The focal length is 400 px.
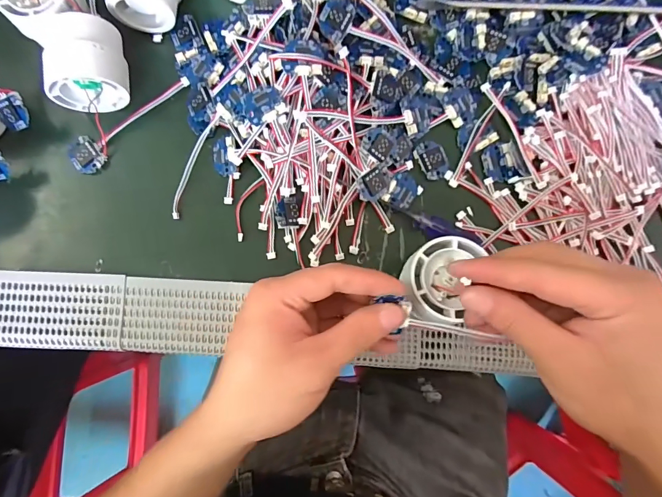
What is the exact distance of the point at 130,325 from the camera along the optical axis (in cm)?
28.5

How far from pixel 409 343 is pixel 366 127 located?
0.162 m

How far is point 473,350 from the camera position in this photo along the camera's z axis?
12.00 inches

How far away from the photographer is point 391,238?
0.313m

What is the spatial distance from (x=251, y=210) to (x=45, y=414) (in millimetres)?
385

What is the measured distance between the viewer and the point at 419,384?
510 millimetres

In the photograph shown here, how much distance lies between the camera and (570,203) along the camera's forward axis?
320 mm

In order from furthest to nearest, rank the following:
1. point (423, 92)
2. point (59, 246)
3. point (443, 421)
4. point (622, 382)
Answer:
point (443, 421)
point (423, 92)
point (59, 246)
point (622, 382)

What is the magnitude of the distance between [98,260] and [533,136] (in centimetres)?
34.1

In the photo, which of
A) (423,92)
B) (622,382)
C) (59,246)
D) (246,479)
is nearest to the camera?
(622,382)

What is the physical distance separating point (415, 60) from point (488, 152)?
9.0cm

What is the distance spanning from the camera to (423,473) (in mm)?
405

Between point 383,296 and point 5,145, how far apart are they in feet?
0.992

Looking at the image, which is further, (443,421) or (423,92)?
(443,421)

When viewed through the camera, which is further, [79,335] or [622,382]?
[79,335]

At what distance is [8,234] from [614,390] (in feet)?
1.295

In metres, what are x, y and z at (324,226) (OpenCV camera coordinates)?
(-0.006, -0.016, 0.297)

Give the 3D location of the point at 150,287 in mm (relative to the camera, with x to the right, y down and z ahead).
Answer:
(-137, 30, 292)

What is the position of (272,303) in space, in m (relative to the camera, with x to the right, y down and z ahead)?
(-0.033, 0.030, 0.219)

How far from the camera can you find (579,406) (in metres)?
0.212

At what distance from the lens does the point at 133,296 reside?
289 mm

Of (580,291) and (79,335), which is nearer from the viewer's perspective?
(580,291)

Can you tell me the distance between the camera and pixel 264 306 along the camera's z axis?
0.716ft
